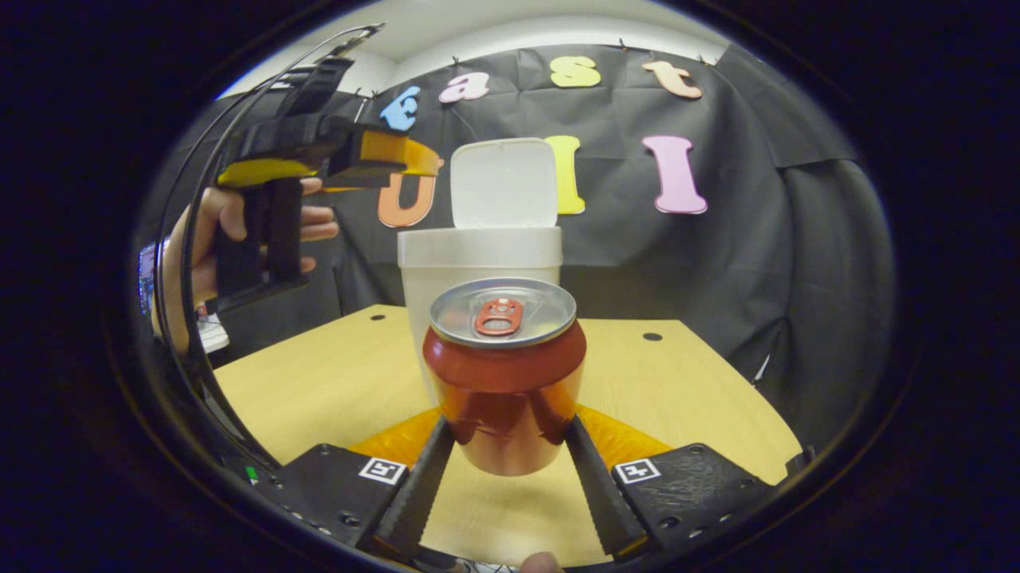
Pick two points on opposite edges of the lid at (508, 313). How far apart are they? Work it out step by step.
True size ≈ 5.4 cm
Endpoints: (430, 313), (575, 313)
Apparent size = 575 - 430 = 145 px
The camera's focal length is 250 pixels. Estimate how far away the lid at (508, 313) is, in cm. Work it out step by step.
Distance = focal length * true size / apparent size = 250 * 5.4 / 145 = 9.3 cm
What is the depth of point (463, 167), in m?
0.41
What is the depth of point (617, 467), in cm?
6.4
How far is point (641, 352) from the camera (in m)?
0.52
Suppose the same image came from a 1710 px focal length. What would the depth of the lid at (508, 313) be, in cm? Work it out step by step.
Distance = focal length * true size / apparent size = 1710 * 5.4 / 145 = 63.7 cm
